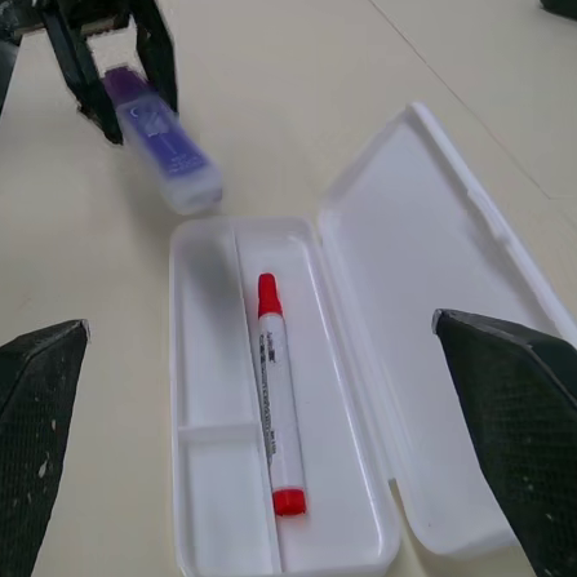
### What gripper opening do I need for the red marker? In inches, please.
0.6 inches.

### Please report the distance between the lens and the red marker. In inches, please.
9.0 inches.

